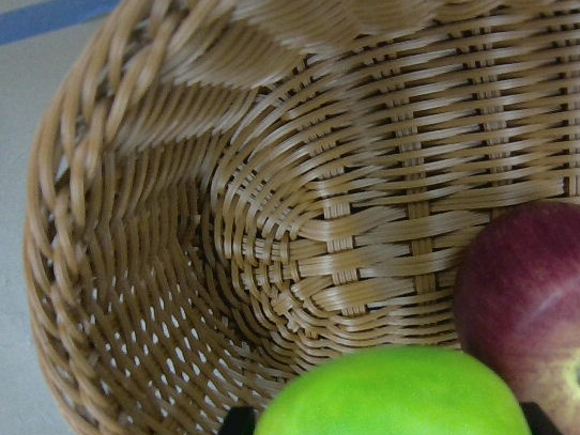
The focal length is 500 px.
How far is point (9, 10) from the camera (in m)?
0.17
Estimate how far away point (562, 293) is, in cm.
14.4
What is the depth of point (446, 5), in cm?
16.4
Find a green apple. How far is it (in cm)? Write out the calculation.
Location: (408, 422)
Opposite edges: (257, 423), (527, 423)
Apparent size = 527 - 257 = 270 px
Real size: about 7.3 cm
Distance from the camera = focal length * real size / apparent size = 500 * 7.3 / 270 = 13.5 cm
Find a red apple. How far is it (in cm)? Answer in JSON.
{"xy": [569, 299], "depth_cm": 14.4}
